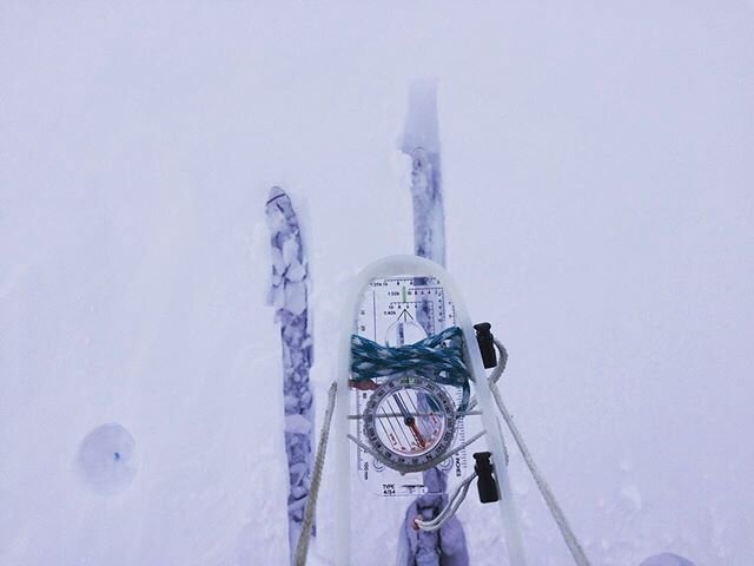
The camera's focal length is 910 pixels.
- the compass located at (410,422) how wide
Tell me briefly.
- About 0.055 metres across.
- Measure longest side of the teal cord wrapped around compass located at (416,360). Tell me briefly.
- That's around 0.064 metres.
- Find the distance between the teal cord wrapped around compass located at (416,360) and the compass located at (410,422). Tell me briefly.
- Straight line: 0.035 metres.
